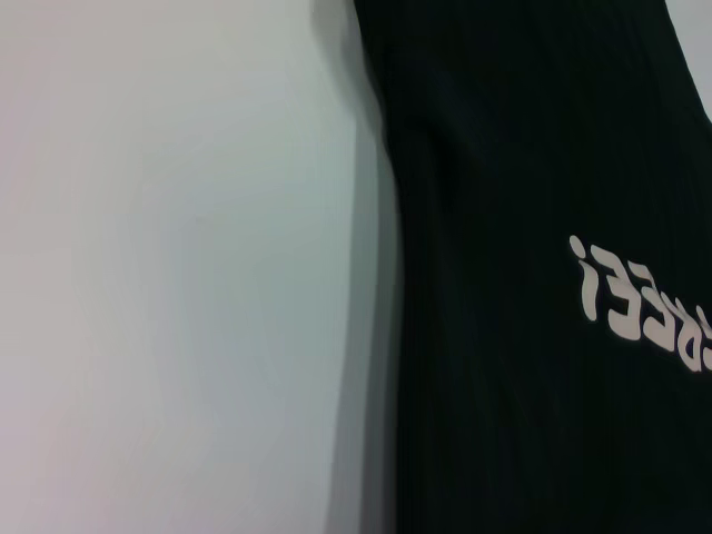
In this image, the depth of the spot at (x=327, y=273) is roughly 224 millimetres.
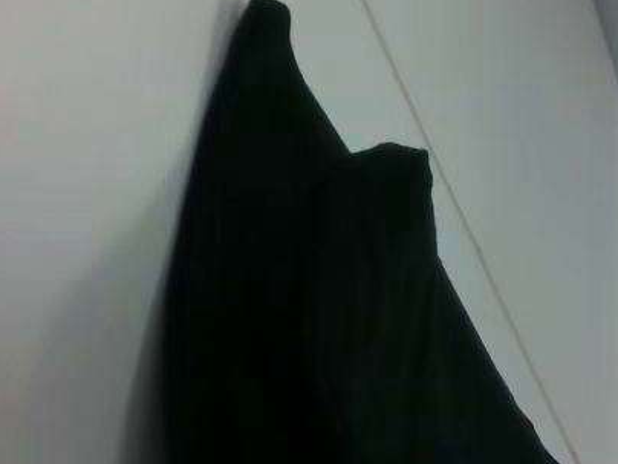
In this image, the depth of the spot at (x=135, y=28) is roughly 211 millimetres.
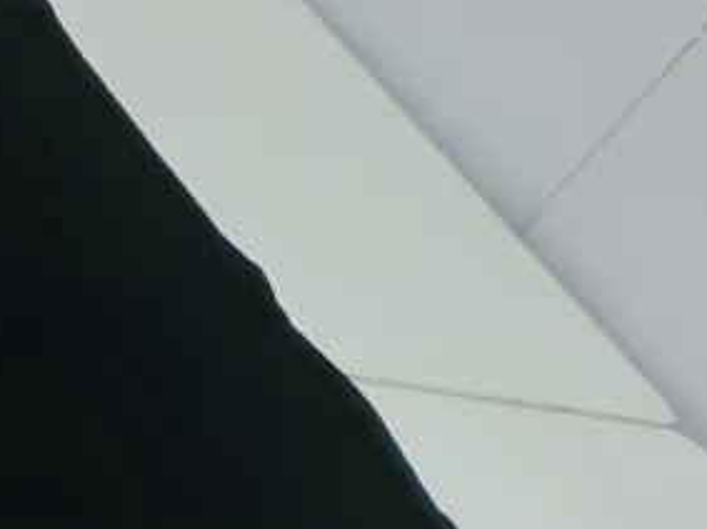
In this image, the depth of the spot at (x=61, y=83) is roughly 704 millimetres.
